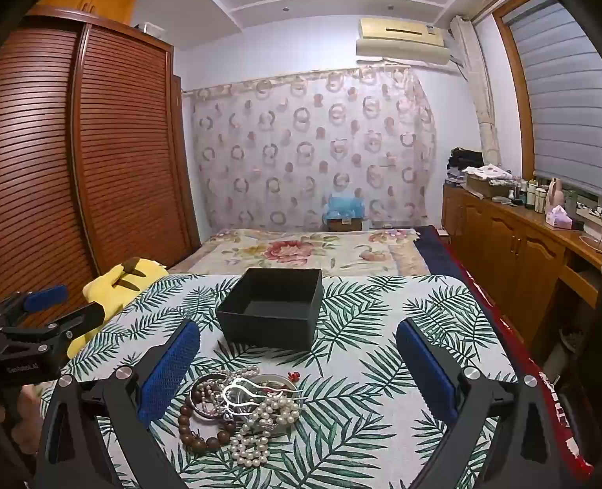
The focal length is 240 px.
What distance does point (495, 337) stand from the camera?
0.801 ft

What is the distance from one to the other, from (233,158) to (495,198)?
7.283 feet

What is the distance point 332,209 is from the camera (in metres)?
2.16

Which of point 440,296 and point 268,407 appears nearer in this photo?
point 268,407

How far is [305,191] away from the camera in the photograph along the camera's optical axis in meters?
2.19

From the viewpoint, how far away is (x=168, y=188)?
4.062 feet

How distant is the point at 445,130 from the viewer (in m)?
1.77

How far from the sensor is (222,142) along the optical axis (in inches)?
82.59

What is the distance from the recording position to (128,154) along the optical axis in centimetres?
88.9

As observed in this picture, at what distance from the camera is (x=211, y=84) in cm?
191.3

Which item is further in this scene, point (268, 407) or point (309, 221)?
point (309, 221)

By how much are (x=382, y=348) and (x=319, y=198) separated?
6.559ft

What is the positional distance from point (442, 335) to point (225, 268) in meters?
1.05

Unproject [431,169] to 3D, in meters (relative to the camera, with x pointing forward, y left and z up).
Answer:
(1.945, -1.216, 0.713)

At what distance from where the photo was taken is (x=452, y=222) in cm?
184.1

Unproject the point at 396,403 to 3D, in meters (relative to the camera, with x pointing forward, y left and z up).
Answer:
(0.202, -0.103, -0.167)

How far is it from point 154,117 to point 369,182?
178.3 cm

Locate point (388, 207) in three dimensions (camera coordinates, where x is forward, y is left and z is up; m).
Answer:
(2.105, -0.806, 0.343)

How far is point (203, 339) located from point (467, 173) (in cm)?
190.8

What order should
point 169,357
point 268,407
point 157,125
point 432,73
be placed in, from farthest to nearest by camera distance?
1. point 432,73
2. point 157,125
3. point 268,407
4. point 169,357

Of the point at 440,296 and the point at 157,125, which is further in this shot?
the point at 157,125

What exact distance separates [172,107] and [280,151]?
3.605 feet

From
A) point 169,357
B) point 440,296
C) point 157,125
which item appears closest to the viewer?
point 169,357
